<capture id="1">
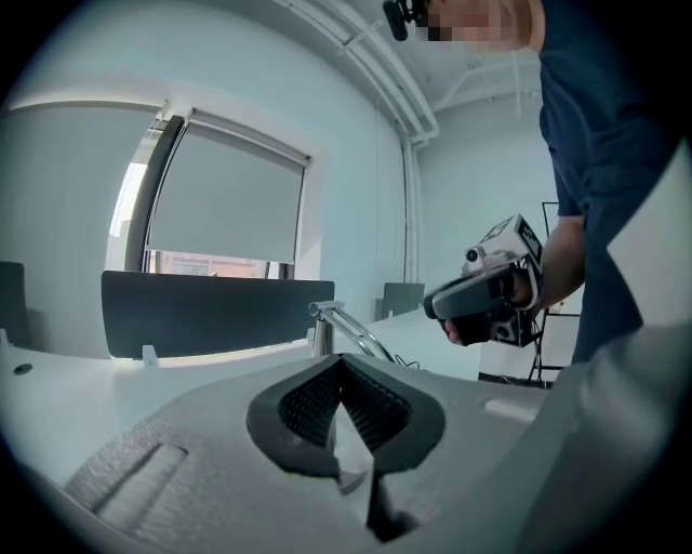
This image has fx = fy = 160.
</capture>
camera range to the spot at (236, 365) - 416 mm.
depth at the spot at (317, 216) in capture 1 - 818 mm.
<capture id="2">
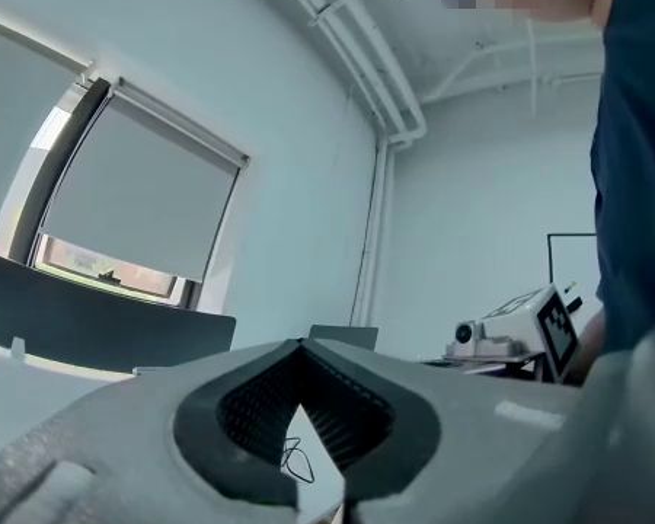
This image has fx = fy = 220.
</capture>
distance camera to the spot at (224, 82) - 760 mm.
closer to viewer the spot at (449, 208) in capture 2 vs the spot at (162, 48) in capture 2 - The spot at (162, 48) in capture 2.
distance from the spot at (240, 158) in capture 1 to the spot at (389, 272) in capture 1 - 1276 mm.
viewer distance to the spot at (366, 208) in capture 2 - 1828 mm.
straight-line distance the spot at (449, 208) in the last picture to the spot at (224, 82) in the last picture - 1874 mm.
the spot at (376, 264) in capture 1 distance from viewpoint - 1170 mm.
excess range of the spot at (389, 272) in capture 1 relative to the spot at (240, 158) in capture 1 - 688 mm.
